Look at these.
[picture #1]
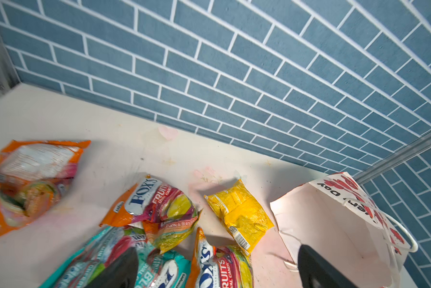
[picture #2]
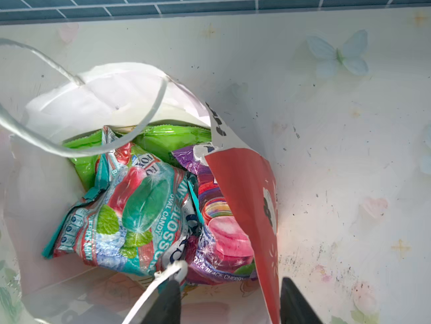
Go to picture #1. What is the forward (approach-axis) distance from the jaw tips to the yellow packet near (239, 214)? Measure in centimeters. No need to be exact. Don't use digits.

nineteen centimetres

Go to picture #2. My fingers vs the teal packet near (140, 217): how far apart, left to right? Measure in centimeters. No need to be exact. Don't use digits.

left by seven centimetres

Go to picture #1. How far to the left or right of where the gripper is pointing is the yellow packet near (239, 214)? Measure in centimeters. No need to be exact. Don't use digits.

right by five centimetres

